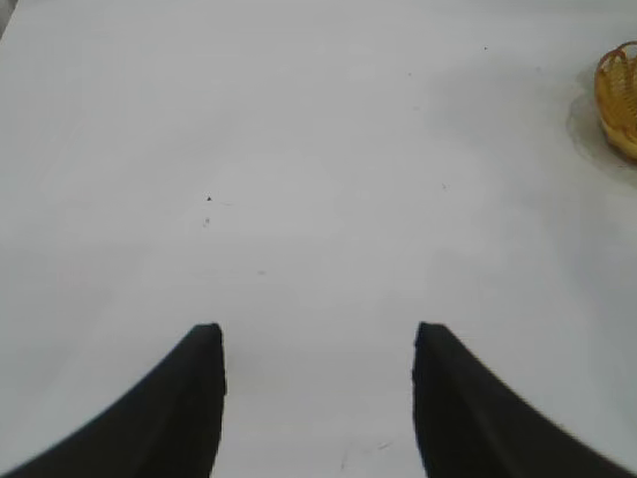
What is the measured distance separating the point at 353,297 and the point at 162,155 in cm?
18.3

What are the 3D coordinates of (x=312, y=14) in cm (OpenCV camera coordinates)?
(-0.6, -20.6, 54.6)

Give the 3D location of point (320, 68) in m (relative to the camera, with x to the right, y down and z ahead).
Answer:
(0.001, -0.144, 0.504)

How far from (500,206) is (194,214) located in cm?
21.6

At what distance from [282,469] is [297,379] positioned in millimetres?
50

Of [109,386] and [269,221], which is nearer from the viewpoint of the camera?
[109,386]

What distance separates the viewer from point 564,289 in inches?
15.22

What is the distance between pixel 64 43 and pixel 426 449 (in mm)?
515

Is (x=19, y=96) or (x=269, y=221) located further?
(x=19, y=96)

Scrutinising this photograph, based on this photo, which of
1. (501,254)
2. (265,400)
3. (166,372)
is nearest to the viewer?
(166,372)

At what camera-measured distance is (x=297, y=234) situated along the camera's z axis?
0.407 meters

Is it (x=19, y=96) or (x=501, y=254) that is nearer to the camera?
(x=501, y=254)

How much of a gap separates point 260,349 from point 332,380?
47mm

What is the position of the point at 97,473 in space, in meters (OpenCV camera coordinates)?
(-0.026, 0.027, 0.070)

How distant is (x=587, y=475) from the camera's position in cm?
7.1

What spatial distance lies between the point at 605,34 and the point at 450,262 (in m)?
0.297

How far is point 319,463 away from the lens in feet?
1.060

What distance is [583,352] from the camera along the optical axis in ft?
1.186

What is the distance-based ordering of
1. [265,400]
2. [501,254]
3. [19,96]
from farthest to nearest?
[19,96], [501,254], [265,400]

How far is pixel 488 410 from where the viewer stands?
0.088 meters

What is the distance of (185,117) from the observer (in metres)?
0.469

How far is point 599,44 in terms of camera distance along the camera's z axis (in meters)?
0.527

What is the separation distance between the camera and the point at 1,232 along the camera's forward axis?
1.326 feet
